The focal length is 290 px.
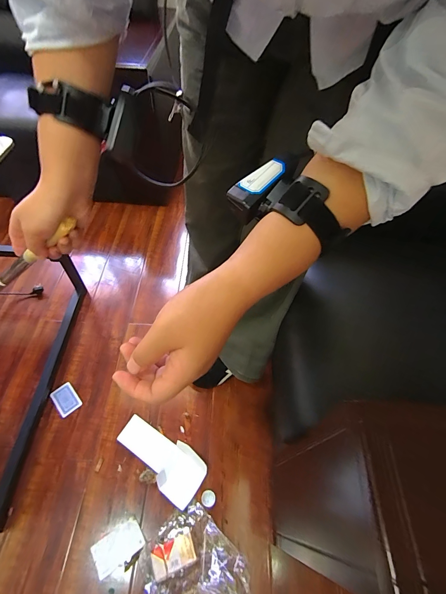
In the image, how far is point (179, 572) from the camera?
58.5cm

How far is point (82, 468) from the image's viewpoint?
706 mm

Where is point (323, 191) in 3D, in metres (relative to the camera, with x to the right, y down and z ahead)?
(0.077, -0.080, 0.221)

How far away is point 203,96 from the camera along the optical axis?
40.9 centimetres

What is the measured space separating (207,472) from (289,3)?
80.7 cm

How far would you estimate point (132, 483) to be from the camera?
27.22 inches

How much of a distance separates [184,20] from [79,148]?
10.41 inches

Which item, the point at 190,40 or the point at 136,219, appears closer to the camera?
the point at 190,40

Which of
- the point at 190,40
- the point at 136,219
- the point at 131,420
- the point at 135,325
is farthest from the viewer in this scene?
the point at 136,219

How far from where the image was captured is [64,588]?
0.586m

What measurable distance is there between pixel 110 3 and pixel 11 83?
3.722ft

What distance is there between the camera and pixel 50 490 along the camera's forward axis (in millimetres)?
678

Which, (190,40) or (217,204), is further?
(217,204)

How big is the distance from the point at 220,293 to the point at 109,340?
2.552 feet

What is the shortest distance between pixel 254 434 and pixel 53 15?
2.708ft

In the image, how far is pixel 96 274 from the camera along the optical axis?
3.339ft

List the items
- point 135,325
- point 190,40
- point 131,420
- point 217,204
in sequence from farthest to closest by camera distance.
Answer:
1. point 135,325
2. point 131,420
3. point 217,204
4. point 190,40

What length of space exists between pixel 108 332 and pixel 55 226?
0.627 metres

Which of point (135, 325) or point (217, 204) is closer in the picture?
point (217, 204)

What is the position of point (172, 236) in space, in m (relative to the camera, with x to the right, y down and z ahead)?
(-0.200, -0.241, 1.150)

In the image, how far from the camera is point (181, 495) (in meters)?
0.666

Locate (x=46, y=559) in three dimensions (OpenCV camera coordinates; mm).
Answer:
(-369, 551, 609)

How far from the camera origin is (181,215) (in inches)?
48.37
